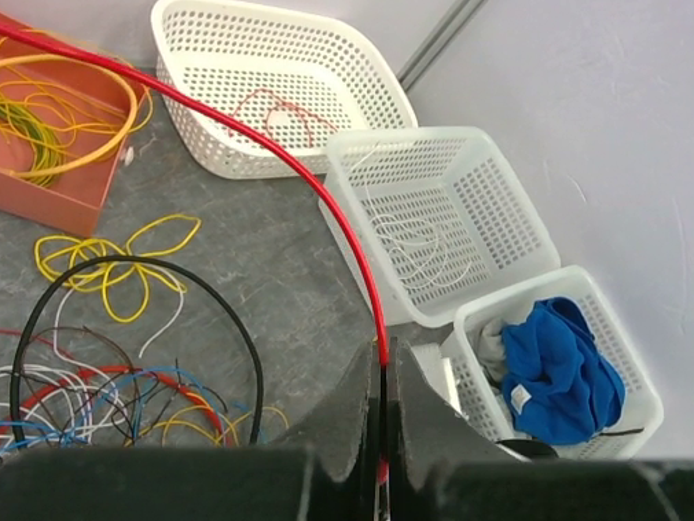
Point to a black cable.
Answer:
(204, 283)

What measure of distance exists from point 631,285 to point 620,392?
188mm

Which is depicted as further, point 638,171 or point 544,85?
point 544,85

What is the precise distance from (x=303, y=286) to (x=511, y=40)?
0.539 metres

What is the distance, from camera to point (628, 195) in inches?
30.09

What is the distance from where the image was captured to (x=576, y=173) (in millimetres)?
817

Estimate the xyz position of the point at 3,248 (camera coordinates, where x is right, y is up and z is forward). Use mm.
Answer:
(-310, 11, 510)

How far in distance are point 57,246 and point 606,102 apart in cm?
72.8

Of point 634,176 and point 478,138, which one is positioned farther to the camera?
point 478,138

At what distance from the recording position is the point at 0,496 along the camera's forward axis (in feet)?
0.108

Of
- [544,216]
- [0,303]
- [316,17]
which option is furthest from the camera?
[544,216]

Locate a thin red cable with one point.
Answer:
(304,173)

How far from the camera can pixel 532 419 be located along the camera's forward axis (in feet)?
2.074

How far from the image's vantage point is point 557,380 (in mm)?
628

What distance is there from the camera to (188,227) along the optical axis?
2.038ft

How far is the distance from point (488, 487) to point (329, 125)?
2.716ft

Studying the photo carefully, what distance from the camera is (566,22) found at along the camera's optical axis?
0.790 meters

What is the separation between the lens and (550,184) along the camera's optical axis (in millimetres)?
854

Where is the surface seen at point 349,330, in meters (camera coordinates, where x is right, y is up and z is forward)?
(0.004, -0.087, 0.665)
